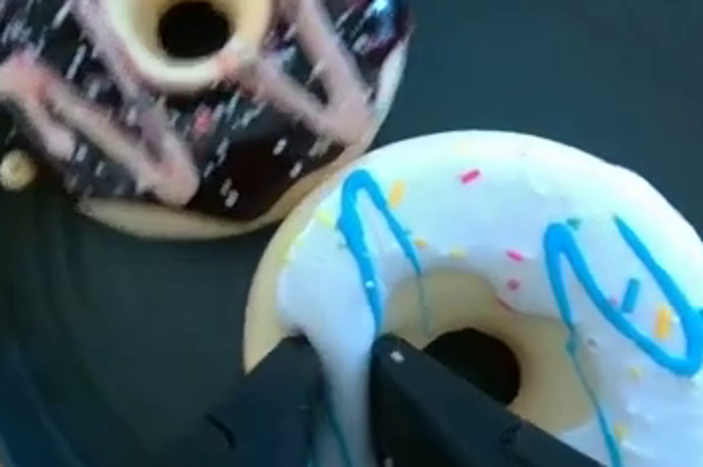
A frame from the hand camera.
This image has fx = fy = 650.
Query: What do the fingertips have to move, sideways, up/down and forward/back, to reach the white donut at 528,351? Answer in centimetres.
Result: 3.3 cm right; 0.4 cm up; 0.1 cm back
